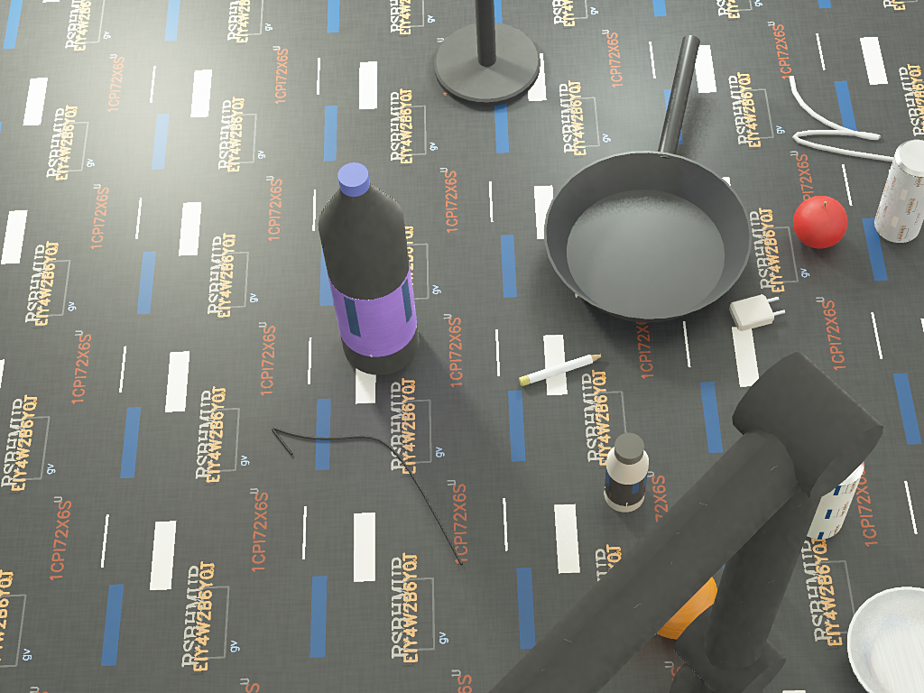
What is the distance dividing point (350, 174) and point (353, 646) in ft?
1.58

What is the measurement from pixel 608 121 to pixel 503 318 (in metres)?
0.32

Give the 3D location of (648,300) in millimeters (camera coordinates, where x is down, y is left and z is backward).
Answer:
(-53, -216, -1786)

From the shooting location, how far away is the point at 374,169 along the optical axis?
1910 millimetres

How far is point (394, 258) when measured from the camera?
5.196ft

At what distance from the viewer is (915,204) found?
1748 millimetres

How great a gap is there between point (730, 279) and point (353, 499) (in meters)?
0.50

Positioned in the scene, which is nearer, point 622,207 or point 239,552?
point 239,552

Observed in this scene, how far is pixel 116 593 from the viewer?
162.6cm

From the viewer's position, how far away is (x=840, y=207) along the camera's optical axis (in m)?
1.78

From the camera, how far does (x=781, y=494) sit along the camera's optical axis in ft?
3.40

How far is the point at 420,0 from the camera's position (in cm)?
205.7

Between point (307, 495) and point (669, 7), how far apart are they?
83.1 cm

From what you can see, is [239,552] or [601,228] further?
[601,228]

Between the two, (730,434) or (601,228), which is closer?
(730,434)

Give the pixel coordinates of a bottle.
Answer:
(369, 273)

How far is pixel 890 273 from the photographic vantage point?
5.891 ft

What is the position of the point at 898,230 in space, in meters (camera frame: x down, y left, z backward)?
(-0.135, -0.507, -1.793)
